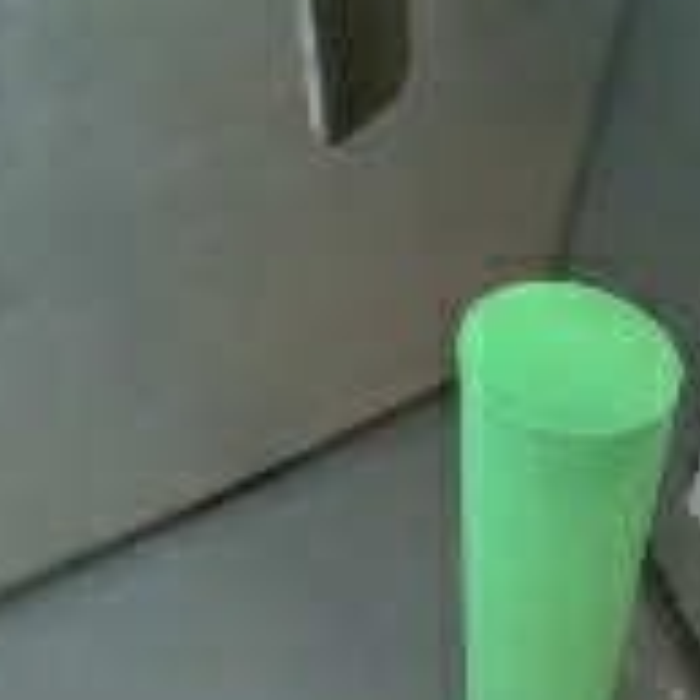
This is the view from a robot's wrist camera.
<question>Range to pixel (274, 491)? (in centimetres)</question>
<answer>Approximately 33.6 cm.</answer>
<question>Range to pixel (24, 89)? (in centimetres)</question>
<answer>Approximately 31.3 cm.</answer>
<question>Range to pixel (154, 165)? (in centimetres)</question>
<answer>Approximately 32.1 cm.</answer>
